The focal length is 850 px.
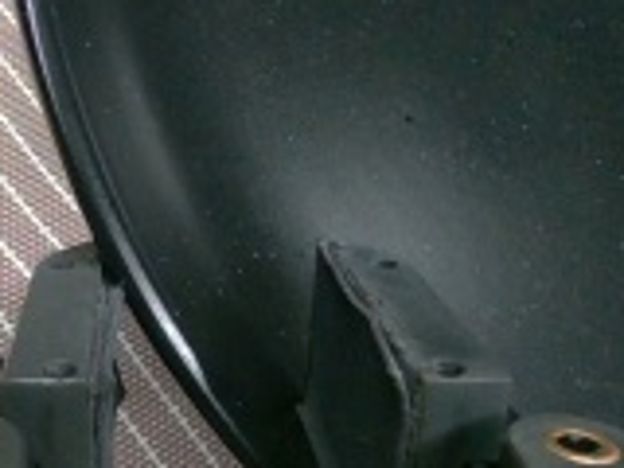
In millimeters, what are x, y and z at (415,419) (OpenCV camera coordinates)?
(9, 16, 77)

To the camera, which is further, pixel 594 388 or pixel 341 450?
pixel 594 388

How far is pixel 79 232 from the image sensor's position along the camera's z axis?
222mm

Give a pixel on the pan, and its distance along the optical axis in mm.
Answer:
(524, 99), 187 mm

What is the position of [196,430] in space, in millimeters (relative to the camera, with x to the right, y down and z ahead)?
(-29, 49, 208)

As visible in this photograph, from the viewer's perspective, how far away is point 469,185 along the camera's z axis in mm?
173

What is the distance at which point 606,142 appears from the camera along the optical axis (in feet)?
0.634

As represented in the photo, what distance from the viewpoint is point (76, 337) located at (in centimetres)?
7.9

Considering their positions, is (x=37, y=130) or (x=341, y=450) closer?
(x=341, y=450)

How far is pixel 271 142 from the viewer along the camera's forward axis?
141 millimetres

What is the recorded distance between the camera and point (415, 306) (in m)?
0.091

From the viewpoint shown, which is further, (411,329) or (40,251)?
(40,251)

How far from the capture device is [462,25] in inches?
7.26

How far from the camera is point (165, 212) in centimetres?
11.2

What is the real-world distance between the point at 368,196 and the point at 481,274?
0.027m

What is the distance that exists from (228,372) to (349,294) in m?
0.017

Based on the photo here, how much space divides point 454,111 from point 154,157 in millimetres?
79

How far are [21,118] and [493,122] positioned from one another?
0.128 m
